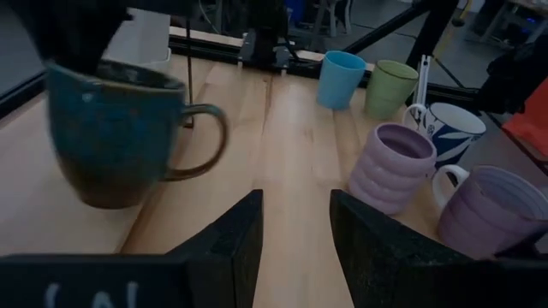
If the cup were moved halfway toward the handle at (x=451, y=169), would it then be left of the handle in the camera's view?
Yes.
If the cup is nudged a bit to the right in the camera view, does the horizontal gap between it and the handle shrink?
Yes.
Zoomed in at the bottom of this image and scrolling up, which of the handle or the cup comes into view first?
The handle.
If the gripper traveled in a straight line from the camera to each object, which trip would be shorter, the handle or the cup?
The cup.
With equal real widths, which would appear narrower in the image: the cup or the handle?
The handle.
